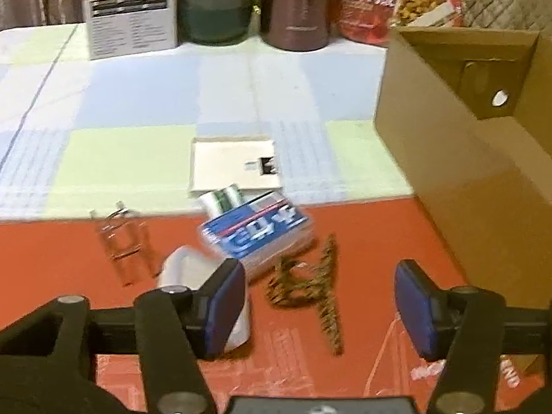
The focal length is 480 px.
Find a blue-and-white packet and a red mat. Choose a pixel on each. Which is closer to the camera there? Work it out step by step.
Blue-and-white packet: at (260, 236), depth ≈ 36.7 cm
Red mat: at (16, 289), depth ≈ 31.8 cm
Compare the depths: 31.8 < 36.7
Closer: red mat
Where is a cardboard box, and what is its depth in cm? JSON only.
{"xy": [467, 155], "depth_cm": 36.5}
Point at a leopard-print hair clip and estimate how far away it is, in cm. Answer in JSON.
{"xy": [312, 289], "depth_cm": 36.0}
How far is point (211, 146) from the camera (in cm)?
49.2
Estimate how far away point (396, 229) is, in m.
0.433
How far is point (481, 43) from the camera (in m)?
0.516
